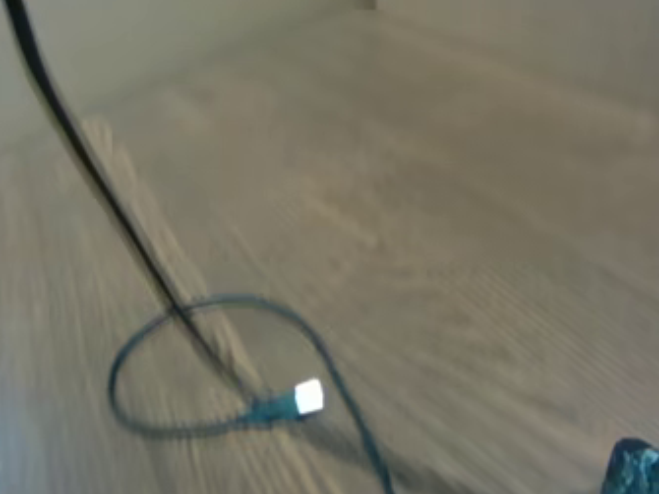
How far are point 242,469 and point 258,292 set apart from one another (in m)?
0.140

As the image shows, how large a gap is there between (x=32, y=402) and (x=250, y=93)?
43.8 centimetres

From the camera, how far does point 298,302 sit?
0.434m

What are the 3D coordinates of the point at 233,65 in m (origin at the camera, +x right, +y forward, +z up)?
(-0.125, 0.813, 0.233)

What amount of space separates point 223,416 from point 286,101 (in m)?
0.416

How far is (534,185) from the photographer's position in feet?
1.581

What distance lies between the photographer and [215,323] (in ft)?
1.427

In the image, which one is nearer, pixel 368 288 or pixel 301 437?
pixel 301 437

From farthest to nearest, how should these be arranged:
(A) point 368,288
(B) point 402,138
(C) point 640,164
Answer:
(B) point 402,138, (C) point 640,164, (A) point 368,288

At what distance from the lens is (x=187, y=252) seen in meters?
0.509

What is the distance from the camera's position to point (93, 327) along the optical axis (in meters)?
0.459

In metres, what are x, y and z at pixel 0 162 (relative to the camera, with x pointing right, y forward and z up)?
(-0.392, 0.735, 0.101)

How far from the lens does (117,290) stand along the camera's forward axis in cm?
48.8

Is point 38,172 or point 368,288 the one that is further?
point 38,172

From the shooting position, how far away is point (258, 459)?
1.123ft

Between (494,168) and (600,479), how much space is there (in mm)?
271

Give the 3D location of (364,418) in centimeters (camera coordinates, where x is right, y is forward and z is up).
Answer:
(1.9, 34.9, -9.3)

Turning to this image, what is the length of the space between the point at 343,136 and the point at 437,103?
3.84 inches

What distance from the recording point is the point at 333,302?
0.427m

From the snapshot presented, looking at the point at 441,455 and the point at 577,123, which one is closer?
the point at 441,455

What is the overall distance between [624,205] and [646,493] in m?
0.393

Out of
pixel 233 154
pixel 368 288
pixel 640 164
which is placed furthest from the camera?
pixel 233 154

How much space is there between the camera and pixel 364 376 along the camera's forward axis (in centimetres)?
37.2
